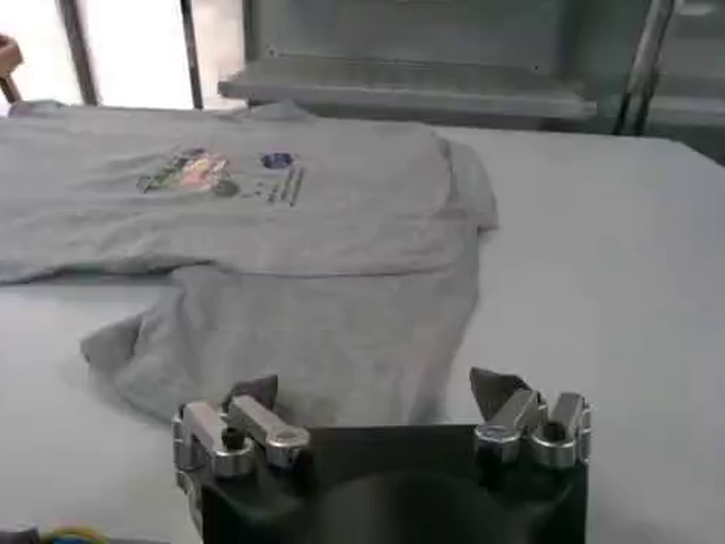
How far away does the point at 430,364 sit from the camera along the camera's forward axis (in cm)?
25.7

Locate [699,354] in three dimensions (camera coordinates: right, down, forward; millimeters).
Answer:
(191, 46, 272)

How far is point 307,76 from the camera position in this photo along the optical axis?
4.188ft

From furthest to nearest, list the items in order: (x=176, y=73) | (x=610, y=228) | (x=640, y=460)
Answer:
1. (x=176, y=73)
2. (x=610, y=228)
3. (x=640, y=460)

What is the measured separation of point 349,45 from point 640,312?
4.506ft

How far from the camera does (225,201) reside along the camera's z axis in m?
0.427

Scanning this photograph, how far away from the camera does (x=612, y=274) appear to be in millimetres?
346

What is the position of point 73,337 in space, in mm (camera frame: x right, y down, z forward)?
(-159, 36, 267)

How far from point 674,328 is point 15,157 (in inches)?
23.77

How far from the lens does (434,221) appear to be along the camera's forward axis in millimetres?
403

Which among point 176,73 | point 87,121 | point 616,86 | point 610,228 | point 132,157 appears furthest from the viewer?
point 176,73

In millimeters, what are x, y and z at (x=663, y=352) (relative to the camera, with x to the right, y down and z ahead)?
(170, 45, 272)

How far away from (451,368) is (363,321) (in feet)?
0.193

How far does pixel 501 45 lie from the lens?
4.710ft

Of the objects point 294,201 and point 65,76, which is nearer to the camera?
point 294,201

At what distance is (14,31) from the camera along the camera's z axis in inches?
70.05

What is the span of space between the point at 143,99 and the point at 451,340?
74.63 inches

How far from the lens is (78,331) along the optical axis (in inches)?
10.66

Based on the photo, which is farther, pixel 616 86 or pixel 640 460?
pixel 616 86

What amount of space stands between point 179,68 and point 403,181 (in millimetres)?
1569

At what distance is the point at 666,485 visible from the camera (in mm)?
198

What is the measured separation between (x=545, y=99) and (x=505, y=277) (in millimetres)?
980

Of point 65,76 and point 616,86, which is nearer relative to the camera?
point 616,86
